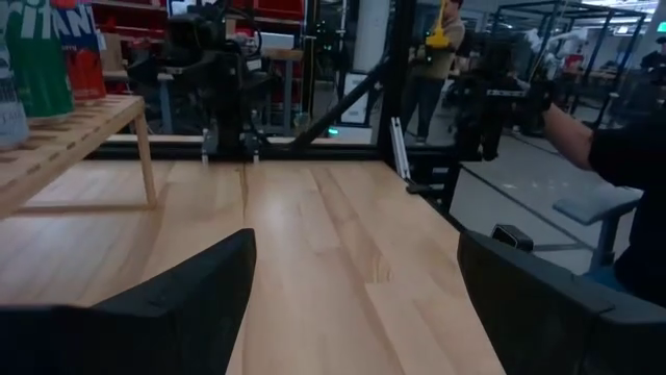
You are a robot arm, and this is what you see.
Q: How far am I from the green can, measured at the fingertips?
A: roughly 34.5 centimetres
